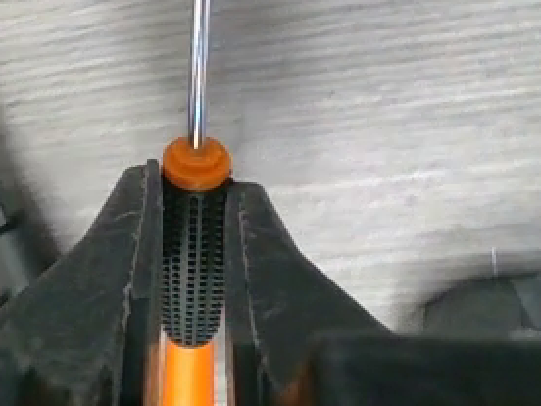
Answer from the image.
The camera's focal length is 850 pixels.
deeper object, the spot at pixel 538,387 vs the spot at pixel 447,102	The spot at pixel 447,102
the spot at pixel 16,128 depth estimate	17.4 cm
d(the spot at pixel 16,128, the spot at pixel 538,387)	15.5 cm
distance between the spot at pixel 540,159 and the spot at pixel 416,75	3.2 cm
the spot at pixel 540,159 depth value	17.2 cm
